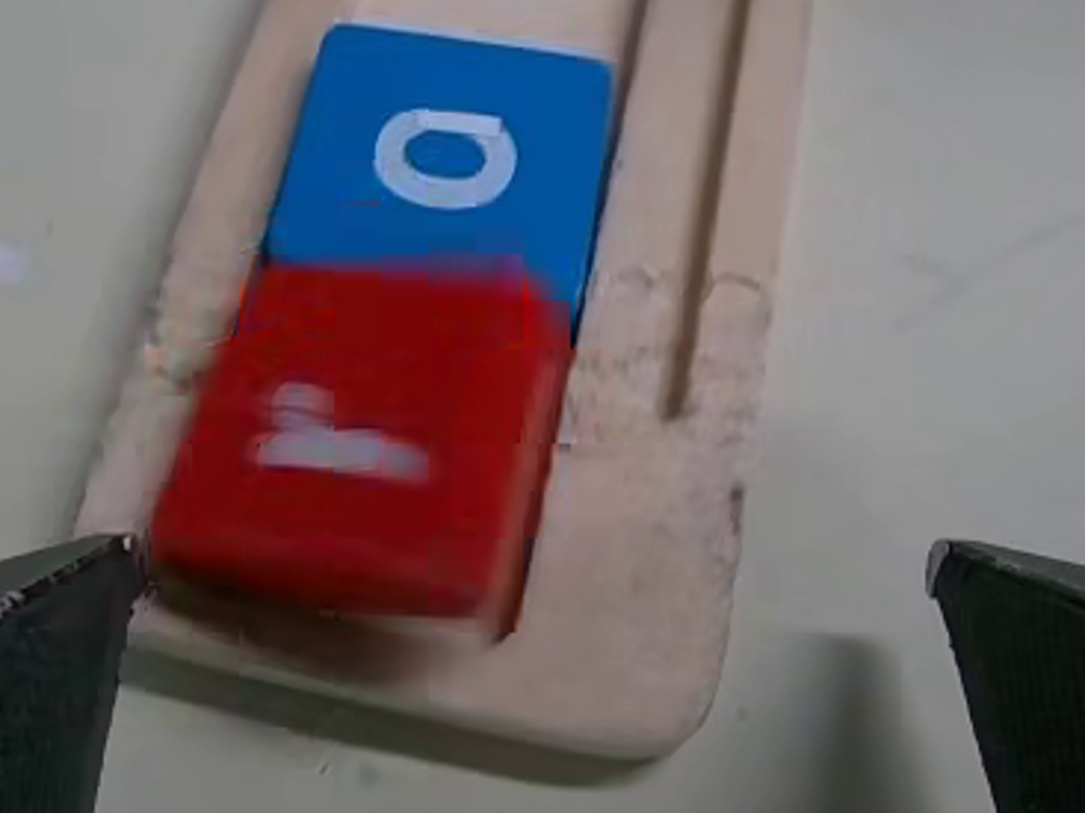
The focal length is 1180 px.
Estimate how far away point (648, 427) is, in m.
0.11
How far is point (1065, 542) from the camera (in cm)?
11.0
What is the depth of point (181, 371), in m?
0.11
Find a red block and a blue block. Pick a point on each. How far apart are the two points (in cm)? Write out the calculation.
Red block: pixel (359, 468), depth ≈ 9.7 cm
Blue block: pixel (444, 152), depth ≈ 11.2 cm
Offset in the image plane ≈ 3.2 cm
Depth offset = 11.2 - 9.7 = 1.5 cm
Distance = √(offset in the image plane² + depth offset²) = √(3.2² + 1.5²) = 3.5 cm
